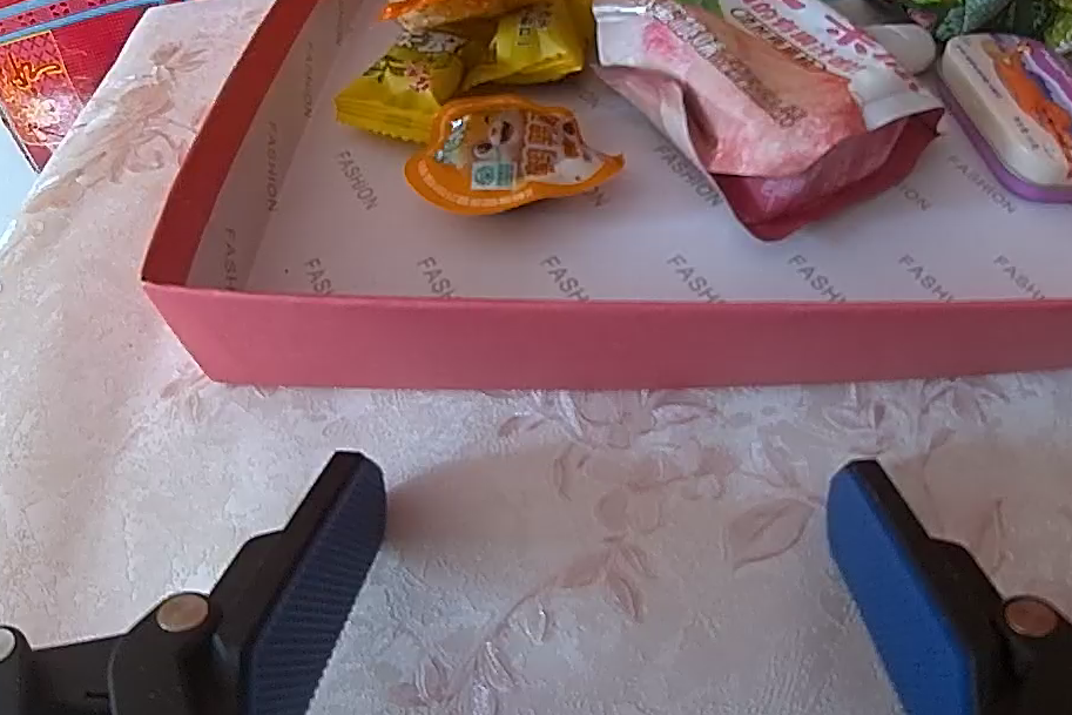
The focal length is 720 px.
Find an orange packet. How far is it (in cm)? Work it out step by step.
Pixel: (498, 153)
Edges: (405, 166), (583, 140)
Size in pixels = √((583 - 405)² + (166 - 140)²) = 180 px
Physical size ≈ 3.9 cm
Depth = focal length · physical size / size in pixels = 720 · 3.9 / 180 = 15.6 cm
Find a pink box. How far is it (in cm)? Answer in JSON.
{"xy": [295, 258], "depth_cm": 15.2}
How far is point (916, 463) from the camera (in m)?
0.12
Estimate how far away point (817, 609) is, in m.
0.11
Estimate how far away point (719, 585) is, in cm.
11.1
